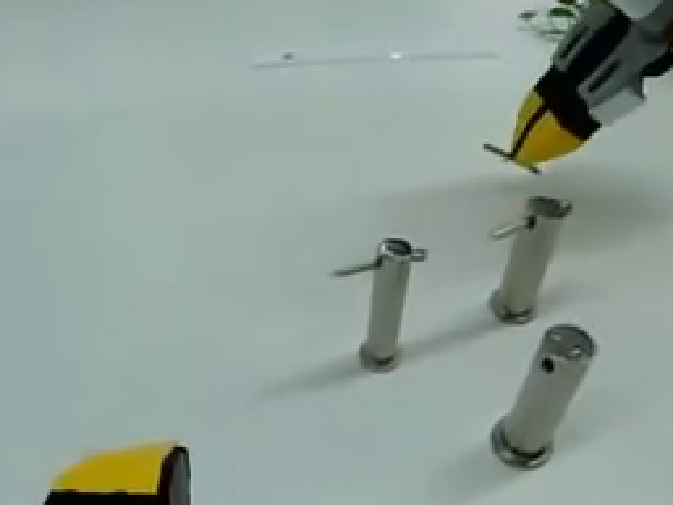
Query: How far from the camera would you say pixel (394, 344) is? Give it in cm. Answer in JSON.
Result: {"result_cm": 24.1}
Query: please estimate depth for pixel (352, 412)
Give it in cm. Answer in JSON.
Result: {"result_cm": 22.8}
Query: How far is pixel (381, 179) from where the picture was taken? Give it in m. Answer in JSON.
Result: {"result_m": 0.372}
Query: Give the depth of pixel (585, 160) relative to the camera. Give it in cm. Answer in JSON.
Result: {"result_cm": 42.5}
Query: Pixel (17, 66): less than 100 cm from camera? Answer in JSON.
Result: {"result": true}
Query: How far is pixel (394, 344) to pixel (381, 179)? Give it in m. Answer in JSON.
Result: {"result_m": 0.159}
